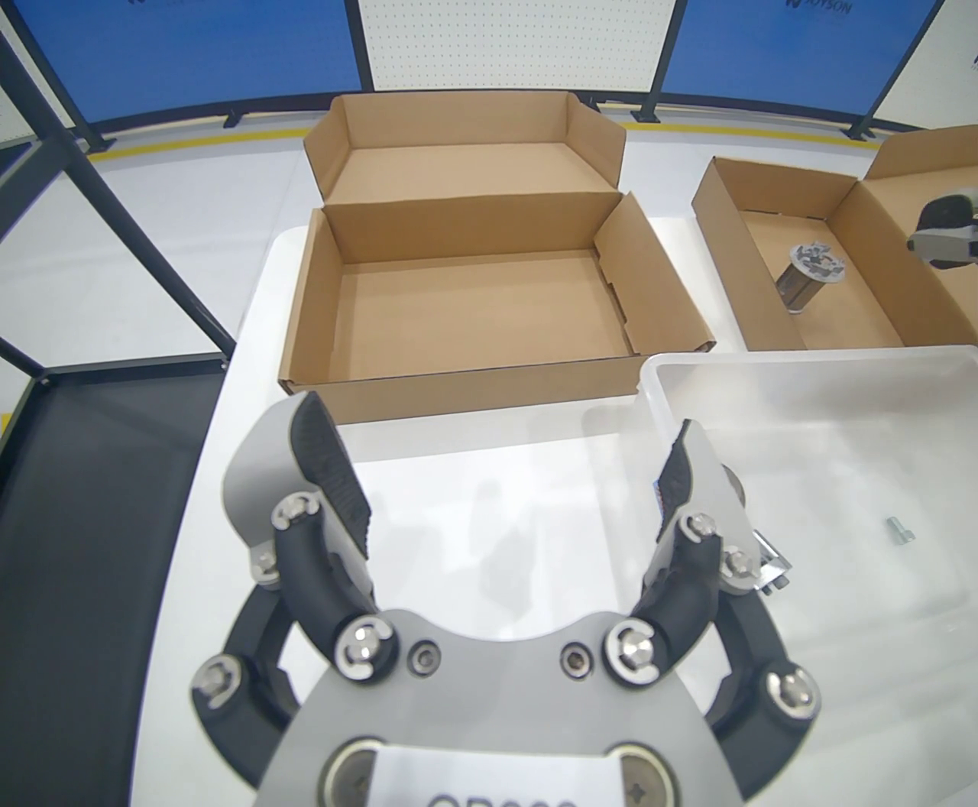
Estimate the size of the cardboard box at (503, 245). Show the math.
Physical size ~ 31.5 cm
Endpoints: (302, 263), (652, 232)
Apparent size = sqrt((652 - 302)**2 + (263 - 232)**2) = 351 px
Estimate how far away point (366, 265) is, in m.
0.40
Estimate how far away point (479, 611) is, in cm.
24.6
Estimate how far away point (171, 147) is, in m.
1.49
